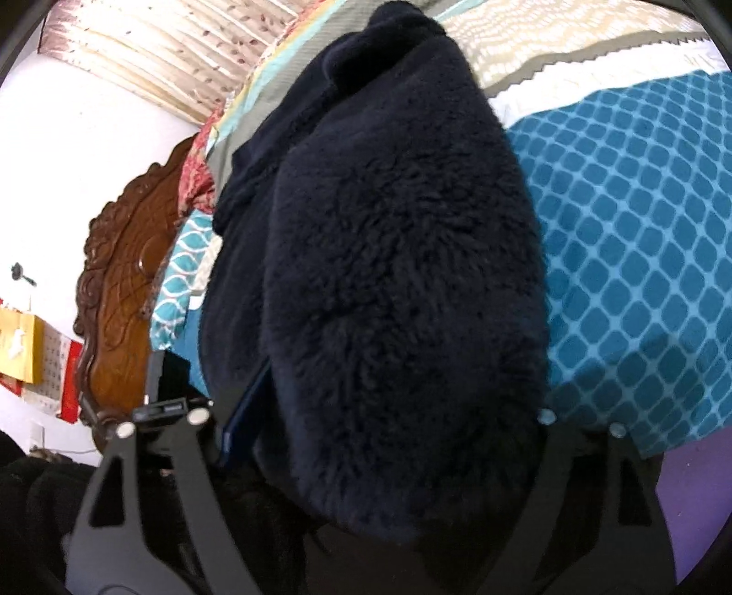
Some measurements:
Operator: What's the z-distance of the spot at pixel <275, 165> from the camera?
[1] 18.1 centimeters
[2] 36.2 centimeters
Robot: 2
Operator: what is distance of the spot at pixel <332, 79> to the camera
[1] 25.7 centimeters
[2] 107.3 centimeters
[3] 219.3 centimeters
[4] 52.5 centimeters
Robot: 1
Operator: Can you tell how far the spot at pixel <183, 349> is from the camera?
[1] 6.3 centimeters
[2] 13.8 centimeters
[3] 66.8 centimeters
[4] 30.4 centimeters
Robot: 3
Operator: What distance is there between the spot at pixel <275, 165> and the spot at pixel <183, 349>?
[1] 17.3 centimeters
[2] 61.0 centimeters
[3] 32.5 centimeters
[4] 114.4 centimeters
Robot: 2
